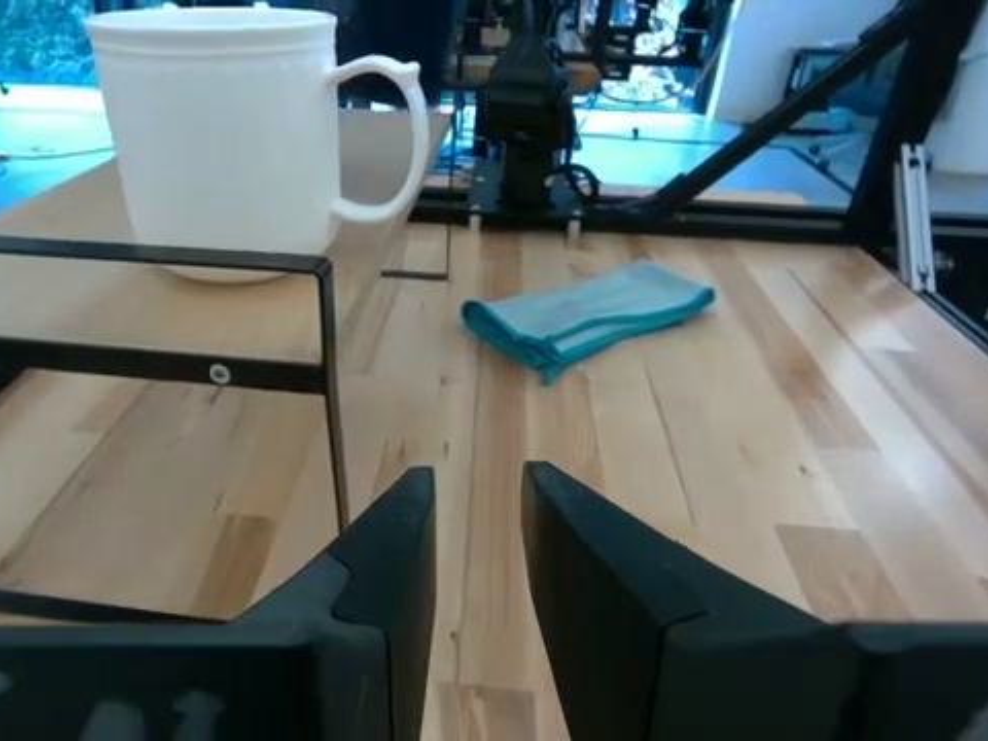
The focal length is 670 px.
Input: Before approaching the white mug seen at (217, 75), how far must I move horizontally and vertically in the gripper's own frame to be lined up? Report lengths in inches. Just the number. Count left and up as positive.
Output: +2.9, +2.9
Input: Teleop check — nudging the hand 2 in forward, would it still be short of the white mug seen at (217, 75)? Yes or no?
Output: yes
